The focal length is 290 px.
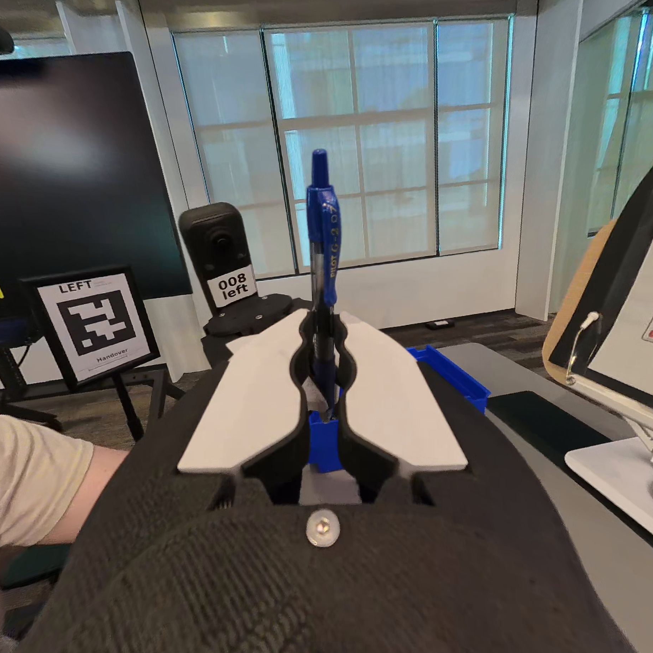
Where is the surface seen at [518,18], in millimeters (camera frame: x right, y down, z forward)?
(1722, -2760, 2563)

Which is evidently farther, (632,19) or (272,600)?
(632,19)

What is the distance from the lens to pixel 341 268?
9.844ft

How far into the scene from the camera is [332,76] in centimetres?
256.0

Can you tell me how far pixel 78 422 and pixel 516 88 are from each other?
4709mm

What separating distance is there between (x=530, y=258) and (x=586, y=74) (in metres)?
1.57

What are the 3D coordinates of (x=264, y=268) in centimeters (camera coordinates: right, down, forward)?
(-63.0, -59.8, 292.1)

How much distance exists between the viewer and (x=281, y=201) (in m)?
2.78

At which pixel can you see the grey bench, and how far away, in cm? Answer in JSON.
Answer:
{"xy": [477, 360], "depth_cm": 74.6}

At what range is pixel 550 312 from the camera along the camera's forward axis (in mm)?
3144

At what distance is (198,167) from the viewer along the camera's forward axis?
2559 mm

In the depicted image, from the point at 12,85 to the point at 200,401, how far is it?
181.4cm

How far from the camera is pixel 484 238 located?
10.324 ft

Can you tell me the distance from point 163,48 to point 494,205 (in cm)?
332.3

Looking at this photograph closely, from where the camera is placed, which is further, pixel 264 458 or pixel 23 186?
pixel 23 186

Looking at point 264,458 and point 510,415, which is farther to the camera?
point 510,415

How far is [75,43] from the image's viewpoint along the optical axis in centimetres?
192.3

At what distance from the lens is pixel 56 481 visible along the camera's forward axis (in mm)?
318

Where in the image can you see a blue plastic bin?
(451, 375)
